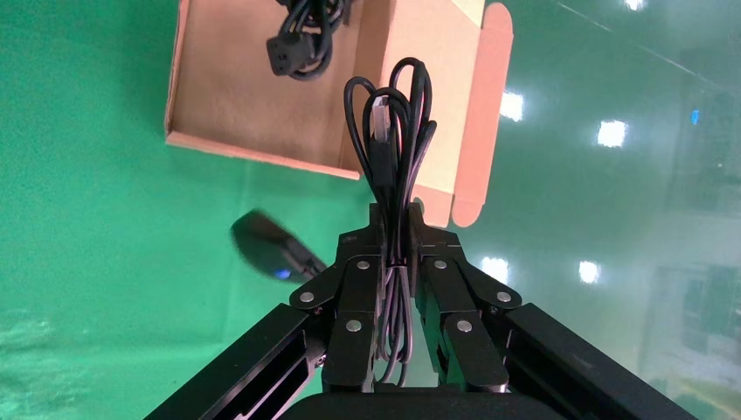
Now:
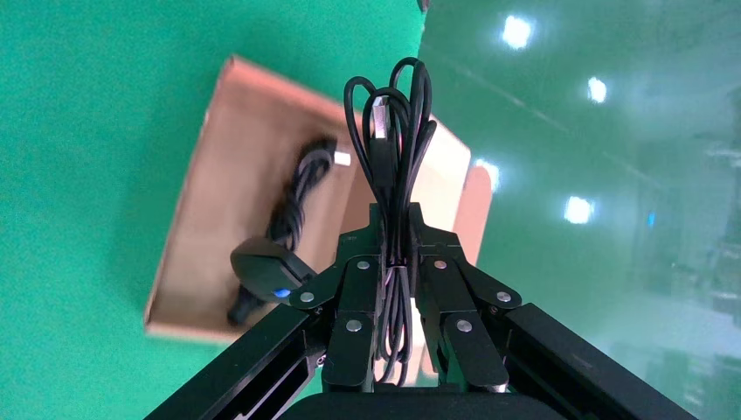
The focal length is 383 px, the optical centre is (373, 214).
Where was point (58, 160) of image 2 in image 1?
out of view
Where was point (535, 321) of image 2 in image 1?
on the gripper
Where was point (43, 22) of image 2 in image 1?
out of view
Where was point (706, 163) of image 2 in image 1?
out of view
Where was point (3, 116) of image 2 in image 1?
out of view
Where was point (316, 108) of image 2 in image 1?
out of view
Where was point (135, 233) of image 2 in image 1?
[145, 64]
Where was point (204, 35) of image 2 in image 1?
out of view
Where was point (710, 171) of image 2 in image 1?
out of view
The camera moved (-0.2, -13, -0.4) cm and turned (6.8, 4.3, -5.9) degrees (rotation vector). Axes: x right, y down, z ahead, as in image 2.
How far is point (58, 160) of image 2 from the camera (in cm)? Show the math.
In image 1: out of view, so can't triangulate
Depth by eye ≈ 30.4 cm
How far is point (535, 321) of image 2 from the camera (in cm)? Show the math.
In image 1: it moves with the camera, so can't triangulate
Depth by eye ≈ 9.3 cm
